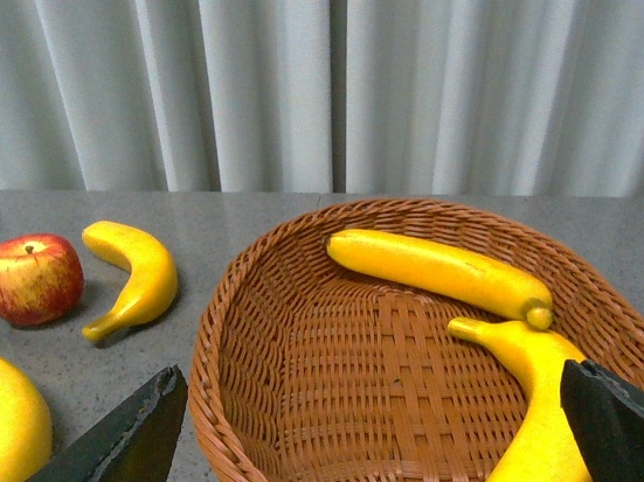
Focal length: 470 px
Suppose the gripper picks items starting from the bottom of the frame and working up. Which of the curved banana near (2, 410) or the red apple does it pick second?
the red apple

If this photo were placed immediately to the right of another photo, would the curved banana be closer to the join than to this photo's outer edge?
yes

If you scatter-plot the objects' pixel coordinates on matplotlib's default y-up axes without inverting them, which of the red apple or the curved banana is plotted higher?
the curved banana

